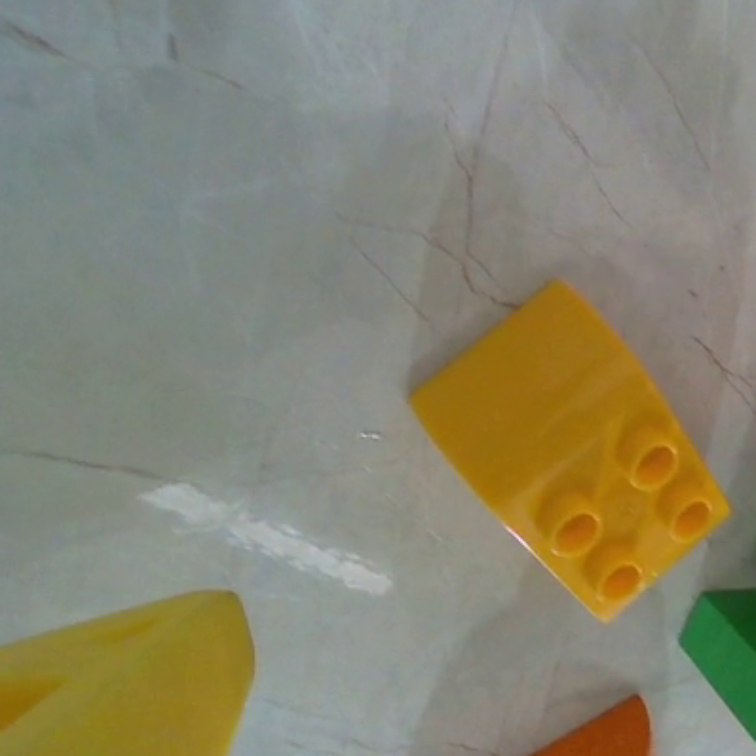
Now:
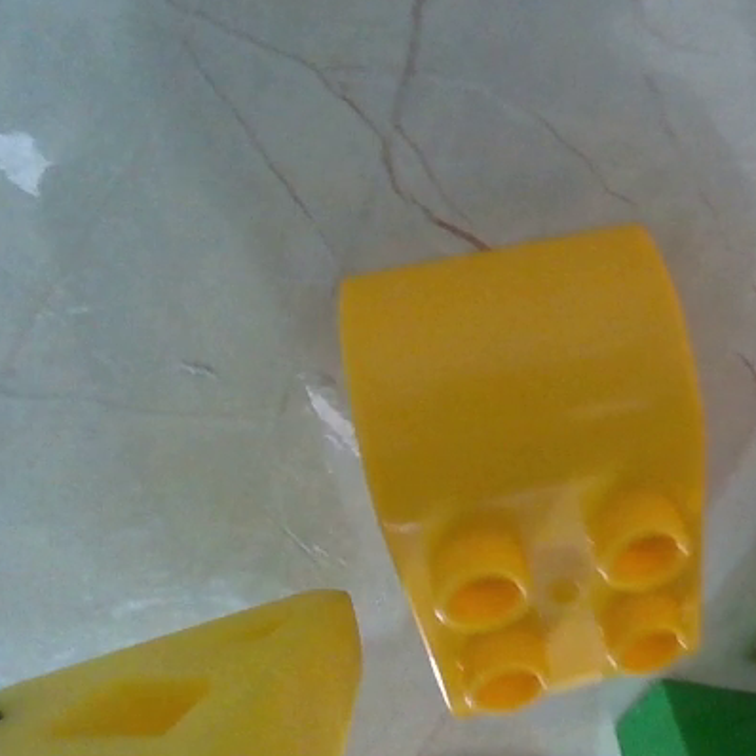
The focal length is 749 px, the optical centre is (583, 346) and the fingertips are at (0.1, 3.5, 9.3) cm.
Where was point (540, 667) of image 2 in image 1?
[634, 561]
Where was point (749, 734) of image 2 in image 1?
out of view
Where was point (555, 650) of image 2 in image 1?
[639, 547]
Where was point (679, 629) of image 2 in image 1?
[705, 499]
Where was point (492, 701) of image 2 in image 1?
[615, 593]
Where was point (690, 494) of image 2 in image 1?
[668, 424]
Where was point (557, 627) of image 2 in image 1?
[636, 534]
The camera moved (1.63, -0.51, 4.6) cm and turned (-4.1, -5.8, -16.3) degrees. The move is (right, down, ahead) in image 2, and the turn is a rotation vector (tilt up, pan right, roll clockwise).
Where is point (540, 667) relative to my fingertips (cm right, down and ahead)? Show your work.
In image 1: (634, 561)
Lens distortion: small
With the camera's turn undone = (634, 561) rotated by (4.1, 5.8, 16.3) degrees = (654, 522)
Disparity in y = 522 − 667 = -145 px
Pixels from centre = 522 − 346 = 176 px
Depth = (focal length × move down − pixels from centre × move ahead) / disparity = (749 × (-0.51) − 176 × 4.6) / (-145) = (-381.99 − 809.6) / (-145) = -1191.59 / (-145) = 8.2 cm
Right of the camera = (x − centre x) × depth / focal length = (540 − 583) × 8.2 / 749 = -0.5 cm
Down from the camera = (y − centre y) × depth / focal length = (667 − 346) × 8.2 / 749 = 3.5 cm
From the fingertips = (right, down, depth) − fingertips = (-0.5, 3.5, 8.2) − (0.1, 3.5, 9.3) = (-0.6, 0.0, -1.1) cm
Would the fingertips close on that exact spot? yes
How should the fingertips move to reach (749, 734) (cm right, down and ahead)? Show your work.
In image 1: out of view, so can't triangulate
Depth by eye ≈ 13.1 cm
Right of the camera = (x − centre x) × depth / focal length = (749 − 583) × 13.1 / 749 = 2.9 cm
Down from the camera = (y − centre y) × depth / focal length = (734 − 346) × 13.1 / 749 = 6.8 cm
From the fingertips = (right, down, depth) − fingertips = (2.9, 6.8, 13.1) − (0.1, 3.5, 9.3) = (2.8, 3.3, 3.8) cm
Would the fingertips close on that exact spot? no
